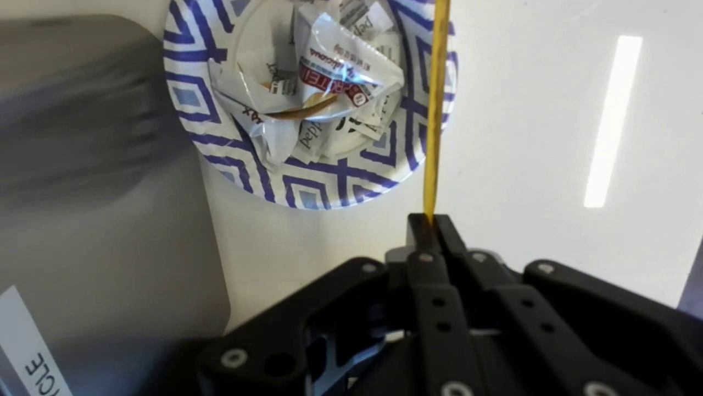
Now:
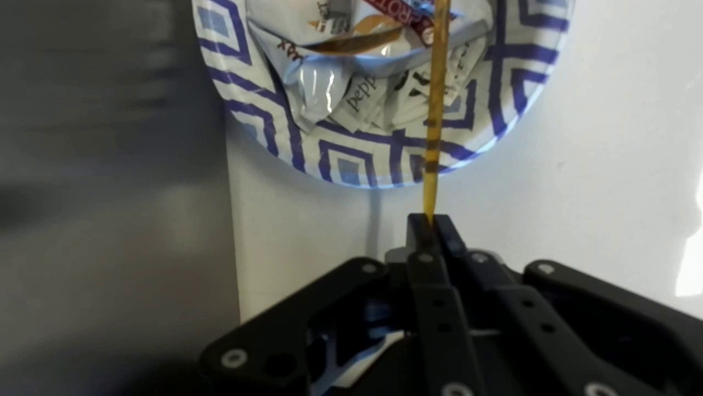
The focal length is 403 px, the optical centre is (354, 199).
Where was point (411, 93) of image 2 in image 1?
[349, 131]
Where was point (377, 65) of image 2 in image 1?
[321, 118]
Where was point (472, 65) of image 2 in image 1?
[392, 110]
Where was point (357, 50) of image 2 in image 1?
[306, 115]
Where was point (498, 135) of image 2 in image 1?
[413, 170]
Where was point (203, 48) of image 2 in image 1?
[182, 119]
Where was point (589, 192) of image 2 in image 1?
[481, 190]
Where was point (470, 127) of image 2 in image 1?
[393, 165]
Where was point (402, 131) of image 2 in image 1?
[345, 160]
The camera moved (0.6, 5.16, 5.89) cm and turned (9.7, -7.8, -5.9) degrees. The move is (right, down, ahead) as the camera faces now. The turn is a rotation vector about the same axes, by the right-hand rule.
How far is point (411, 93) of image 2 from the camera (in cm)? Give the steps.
In image 1: (349, 131)
Lens distortion: small
Corrected for the turn = (349, 131) rotated by (-9.7, 7.8, 5.9) degrees = (407, 202)
Disparity in y = 202 - 93 = 109 px
Pixels from centre = 202 - 199 = 3 px
Depth = (focal length * move down - pixels from centre * move ahead) / disparity = (403 * 5.16 - 3 * 5.89) / 109 = (2079.48 - 17.67) / 109 = 2061.81 / 109 = 18.9 cm
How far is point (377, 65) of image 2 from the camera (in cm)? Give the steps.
In image 1: (321, 118)
Lens distortion: small
Corrected for the turn = (321, 118) rotated by (-9.7, 7.8, 5.9) degrees = (381, 187)
Disparity in y = 187 - 65 = 122 px
Pixels from centre = 187 - 199 = -12 px
Depth = (focal length * move down - pixels from centre * move ahead) / disparity = (403 * 5.16 - (-12) * 5.89) / 122 = (2079.48 - (-70.68)) / 122 = 2150.16 / 122 = 17.6 cm
